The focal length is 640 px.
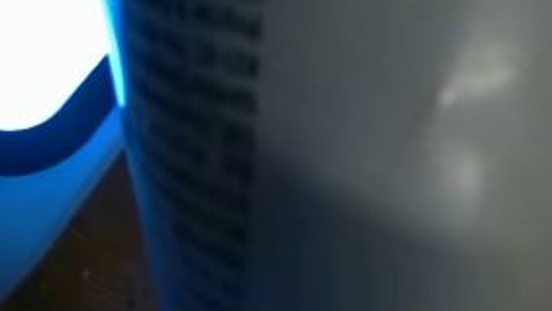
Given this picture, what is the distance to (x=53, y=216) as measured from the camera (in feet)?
0.33

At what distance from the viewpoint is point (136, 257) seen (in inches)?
7.78

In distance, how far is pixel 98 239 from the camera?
0.19m

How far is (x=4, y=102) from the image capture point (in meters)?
0.09

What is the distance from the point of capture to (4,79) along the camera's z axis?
0.09m

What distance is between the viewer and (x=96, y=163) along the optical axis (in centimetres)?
10.5

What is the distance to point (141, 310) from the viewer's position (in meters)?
0.20
